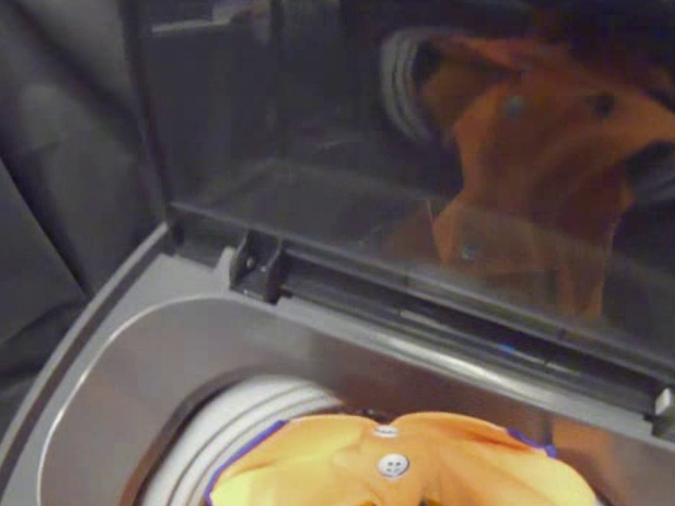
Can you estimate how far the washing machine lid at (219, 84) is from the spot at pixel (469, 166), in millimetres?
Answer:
111 millimetres
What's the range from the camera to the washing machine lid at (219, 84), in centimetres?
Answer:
18.4 centimetres
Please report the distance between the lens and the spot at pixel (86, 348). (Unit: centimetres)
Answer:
21.6 centimetres
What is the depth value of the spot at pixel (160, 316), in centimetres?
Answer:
22.4 centimetres
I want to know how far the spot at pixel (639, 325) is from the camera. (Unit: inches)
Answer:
6.7 inches
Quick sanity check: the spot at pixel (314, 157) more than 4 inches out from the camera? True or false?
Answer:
true
